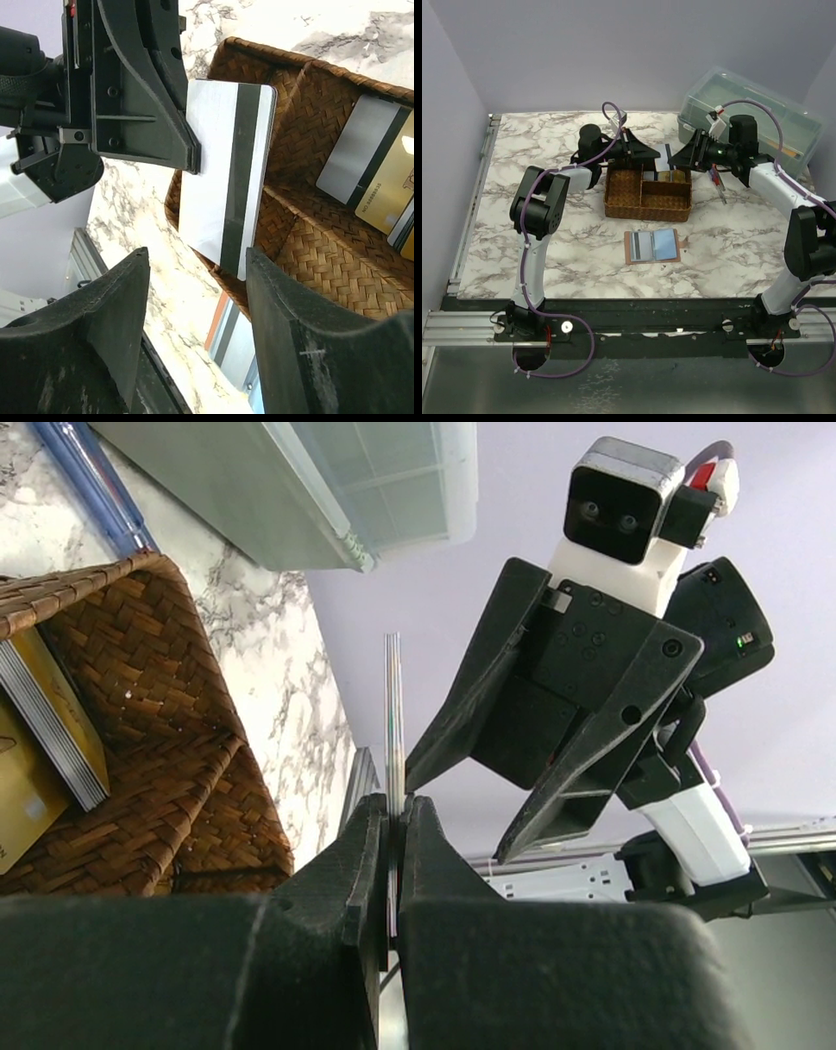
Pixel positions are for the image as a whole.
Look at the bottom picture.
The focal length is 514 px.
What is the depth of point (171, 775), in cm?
23.4
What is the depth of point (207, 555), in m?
0.402
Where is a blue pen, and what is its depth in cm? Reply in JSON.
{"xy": [91, 481], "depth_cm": 26.2}
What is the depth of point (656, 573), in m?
0.230
